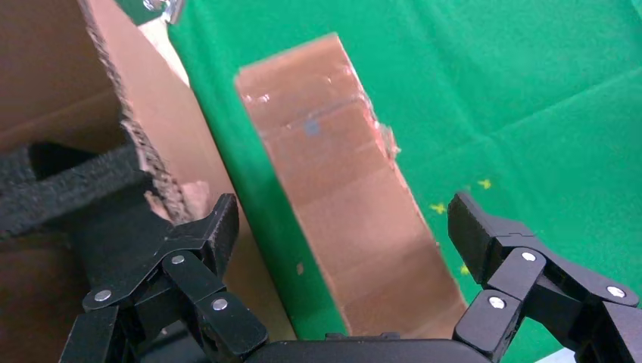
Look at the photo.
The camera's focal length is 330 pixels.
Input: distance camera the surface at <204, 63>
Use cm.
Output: The surface at <204, 63> is at a depth of 38.3 cm.
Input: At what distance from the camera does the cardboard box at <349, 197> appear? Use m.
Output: The distance between the lens and the cardboard box at <349, 197> is 0.145 m.
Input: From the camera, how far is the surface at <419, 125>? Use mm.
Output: The estimated depth of the surface at <419, 125> from the camera is 392 mm.
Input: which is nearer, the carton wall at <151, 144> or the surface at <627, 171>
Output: In the depth comparison of the carton wall at <151, 144> and the surface at <627, 171>, the closer one is the carton wall at <151, 144>.
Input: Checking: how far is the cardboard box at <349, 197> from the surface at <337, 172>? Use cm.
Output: distance from the cardboard box at <349, 197> to the surface at <337, 172> is roughly 1.2 cm
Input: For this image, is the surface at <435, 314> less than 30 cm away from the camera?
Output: yes
